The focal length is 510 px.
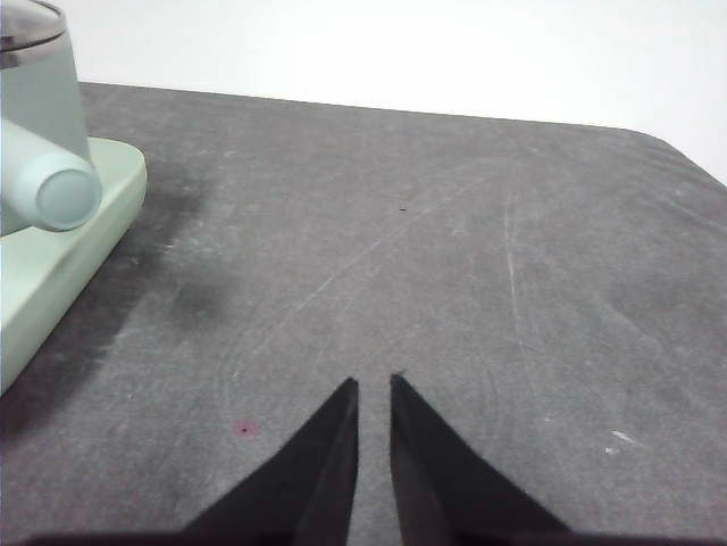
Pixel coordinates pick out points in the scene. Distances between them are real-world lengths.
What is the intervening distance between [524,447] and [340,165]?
34.4 centimetres

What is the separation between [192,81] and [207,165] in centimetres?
24.5

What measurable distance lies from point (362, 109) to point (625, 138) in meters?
0.354

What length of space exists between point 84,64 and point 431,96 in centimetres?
44.4

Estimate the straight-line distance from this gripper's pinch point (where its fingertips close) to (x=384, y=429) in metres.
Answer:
0.140

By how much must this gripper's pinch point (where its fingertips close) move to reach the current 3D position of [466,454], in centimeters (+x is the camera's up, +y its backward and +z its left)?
(-0.1, 3.8, -1.4)

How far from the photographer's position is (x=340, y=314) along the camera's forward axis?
0.324 meters

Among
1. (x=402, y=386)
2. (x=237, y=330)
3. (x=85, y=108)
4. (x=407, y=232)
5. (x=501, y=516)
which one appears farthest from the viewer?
(x=85, y=108)

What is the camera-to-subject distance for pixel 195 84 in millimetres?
667

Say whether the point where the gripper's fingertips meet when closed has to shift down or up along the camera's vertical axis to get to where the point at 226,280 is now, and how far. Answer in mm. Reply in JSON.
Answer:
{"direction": "up", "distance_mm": 24}

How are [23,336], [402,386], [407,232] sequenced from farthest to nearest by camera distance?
1. [407,232]
2. [23,336]
3. [402,386]

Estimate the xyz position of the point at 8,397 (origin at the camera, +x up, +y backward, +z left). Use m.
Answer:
(-0.061, -0.246, 0.175)

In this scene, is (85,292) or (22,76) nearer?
(22,76)

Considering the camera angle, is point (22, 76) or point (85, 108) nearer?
point (22, 76)

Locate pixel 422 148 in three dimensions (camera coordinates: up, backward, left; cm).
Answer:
(14.0, -58.2, -5.6)

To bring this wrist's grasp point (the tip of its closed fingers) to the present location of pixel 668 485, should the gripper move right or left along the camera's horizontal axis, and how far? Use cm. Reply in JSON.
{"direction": "right", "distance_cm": 14.1}

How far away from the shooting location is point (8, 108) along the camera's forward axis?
0.791ft

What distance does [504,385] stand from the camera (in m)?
0.289

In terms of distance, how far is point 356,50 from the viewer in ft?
2.138

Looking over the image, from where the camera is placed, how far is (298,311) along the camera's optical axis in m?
0.322

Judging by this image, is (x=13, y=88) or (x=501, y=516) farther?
(x=13, y=88)

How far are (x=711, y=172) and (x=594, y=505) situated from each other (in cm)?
69.3

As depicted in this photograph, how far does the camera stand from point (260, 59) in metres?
0.654

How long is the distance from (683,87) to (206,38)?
2.032 feet

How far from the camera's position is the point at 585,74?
2.198 ft

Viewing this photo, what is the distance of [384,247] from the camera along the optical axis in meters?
0.397

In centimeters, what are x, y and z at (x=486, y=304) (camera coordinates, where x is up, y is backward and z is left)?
(-2.3, -35.0, -7.8)
